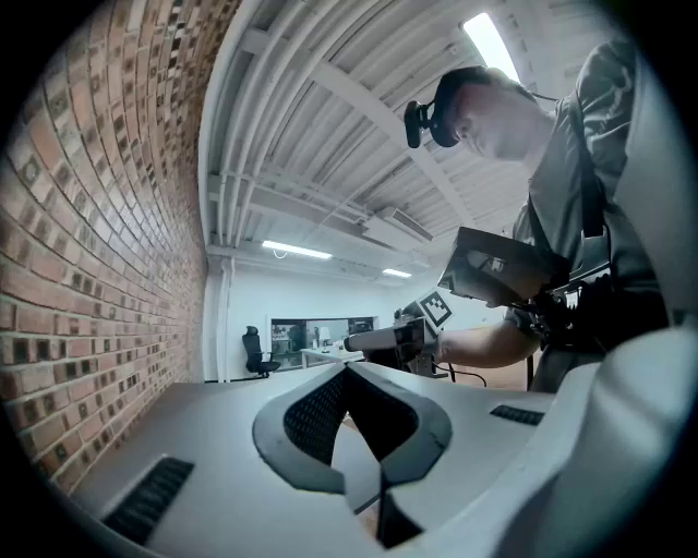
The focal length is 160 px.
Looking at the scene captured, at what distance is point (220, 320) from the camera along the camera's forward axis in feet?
8.30

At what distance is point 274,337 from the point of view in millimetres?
3310

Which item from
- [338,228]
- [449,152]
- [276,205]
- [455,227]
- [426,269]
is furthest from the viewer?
[426,269]

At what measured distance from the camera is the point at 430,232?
330.6 centimetres

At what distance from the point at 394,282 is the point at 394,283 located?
0.03m

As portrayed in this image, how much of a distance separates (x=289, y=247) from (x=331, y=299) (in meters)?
2.19

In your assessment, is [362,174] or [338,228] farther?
[338,228]

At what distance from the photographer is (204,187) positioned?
1.29 meters

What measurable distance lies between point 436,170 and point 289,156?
1.72 metres

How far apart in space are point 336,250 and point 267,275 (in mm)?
1673

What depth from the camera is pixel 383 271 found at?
4397 millimetres

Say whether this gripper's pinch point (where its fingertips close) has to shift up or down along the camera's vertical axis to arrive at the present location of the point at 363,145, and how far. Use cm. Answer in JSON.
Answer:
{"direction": "up", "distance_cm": 148.7}

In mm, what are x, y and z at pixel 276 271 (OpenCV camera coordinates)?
(-1687, -82, 3643)

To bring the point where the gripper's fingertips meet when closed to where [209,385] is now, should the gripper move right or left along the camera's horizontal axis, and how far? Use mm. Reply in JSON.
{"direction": "left", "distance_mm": 917}

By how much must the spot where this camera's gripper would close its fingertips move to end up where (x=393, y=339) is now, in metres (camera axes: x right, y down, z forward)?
(0.056, 0.040, 0.116)

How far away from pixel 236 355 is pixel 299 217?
9.127ft

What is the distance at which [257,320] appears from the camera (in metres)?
3.10

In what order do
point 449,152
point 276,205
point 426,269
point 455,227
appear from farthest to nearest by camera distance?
point 426,269
point 455,227
point 276,205
point 449,152

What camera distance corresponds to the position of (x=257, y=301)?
3208mm

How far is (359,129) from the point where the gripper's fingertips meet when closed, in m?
2.00

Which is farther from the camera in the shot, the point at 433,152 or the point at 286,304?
the point at 286,304

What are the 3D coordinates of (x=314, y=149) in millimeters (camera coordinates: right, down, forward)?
(-387, -1412, 1568)

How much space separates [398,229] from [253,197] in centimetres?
225.2

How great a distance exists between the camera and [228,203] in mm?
1683

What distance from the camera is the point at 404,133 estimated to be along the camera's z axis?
3.902 ft

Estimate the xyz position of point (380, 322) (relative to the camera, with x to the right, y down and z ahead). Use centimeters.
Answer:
(97.6, 147.9, 505.8)

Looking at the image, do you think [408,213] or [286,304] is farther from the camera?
[286,304]
